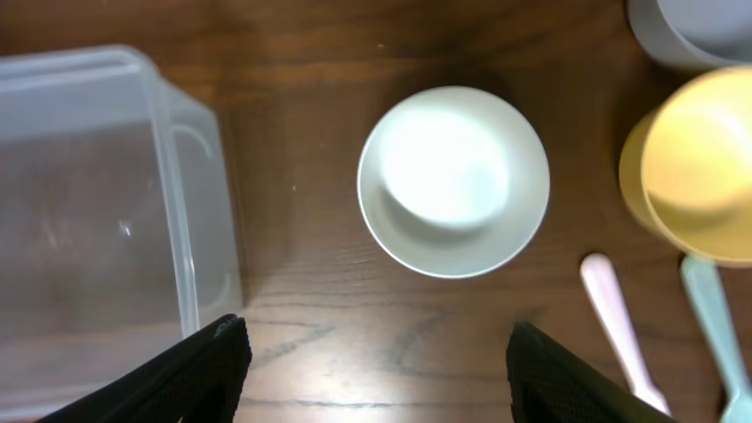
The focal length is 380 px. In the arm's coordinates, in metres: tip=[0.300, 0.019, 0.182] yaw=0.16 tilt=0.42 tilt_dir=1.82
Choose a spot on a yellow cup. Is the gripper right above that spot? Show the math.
Yellow cup: at (685, 165)
Going straight down, the gripper lands at: (383, 254)
Gap right in the picture ≈ 0.219 m
Gap up in the picture ≈ 0.068 m
Picture right, in the arm's axes = (cos(yaw), sin(yaw)) = (cos(0.16), sin(0.16)) = (0.987, 0.159)
Picture up, in the arm's axes = (-sin(yaw), cos(yaw)) = (-0.159, 0.987)
Move = gap right · picture right + gap up · picture up = 0.219 · (0.987, 0.159) + 0.068 · (-0.159, 0.987) = (0.205, 0.102) m
Target = tip + move = (0.300, 0.019) + (0.205, 0.102) = (0.505, 0.121) m
Length of the move = √(0.205² + 0.102²) = 0.229 m
Lined up (within 0.02 m)? 0.229 ≥ 0.02, so no
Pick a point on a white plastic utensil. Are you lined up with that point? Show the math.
White plastic utensil: at (596, 269)
Going straight down, the gripper lands at: (383, 254)
Gap right in the picture ≈ 0.156 m
Gap up in the picture ≈ -0.009 m
Picture right, in the arm's axes = (cos(yaw), sin(yaw)) = (cos(0.16), sin(0.16)) = (0.987, 0.159)
Picture up, in the arm's axes = (-sin(yaw), cos(yaw)) = (-0.159, 0.987)
Move = gap right · picture right + gap up · picture up = 0.156 · (0.987, 0.159) + (-0.009) · (-0.159, 0.987) = (0.155, 0.016) m
Target = tip + move = (0.300, 0.019) + (0.155, 0.016) = (0.455, 0.035) m
Length of the move = √(0.155² + 0.016²) = 0.156 m
Lined up (within 0.02 m)? 0.156 ≥ 0.02, so no
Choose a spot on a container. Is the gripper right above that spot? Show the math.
Container: at (119, 253)
Going straight down, the gripper lands at: (383, 254)
Gap right in the picture ≈ -0.209 m
Gap up in the picture ≈ -0.003 m
Picture right, in the arm's axes = (cos(yaw), sin(yaw)) = (cos(0.16), sin(0.16)) = (0.987, 0.159)
Picture up, in the arm's axes = (-sin(yaw), cos(yaw)) = (-0.159, 0.987)
Move = gap right · picture right + gap up · picture up = -0.209 · (0.987, 0.159) + (-0.003) · (-0.159, 0.987) = (-0.206, -0.036) m
Target = tip + move = (0.300, 0.019) + (-0.206, -0.036) = (0.094, -0.017) m
Length of the move = √((-0.206)² + (-0.036)²) = 0.209 m
Lined up (within 0.02 m)? 0.209 ≥ 0.02, so no
